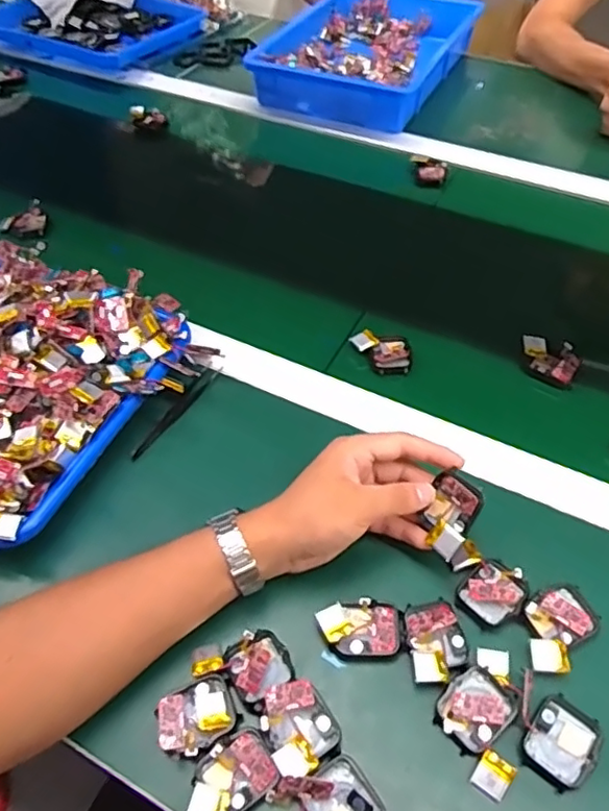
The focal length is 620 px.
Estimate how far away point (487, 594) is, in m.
0.424
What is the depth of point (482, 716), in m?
0.379
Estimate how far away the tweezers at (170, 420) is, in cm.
54.3
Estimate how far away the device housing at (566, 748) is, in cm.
37.5
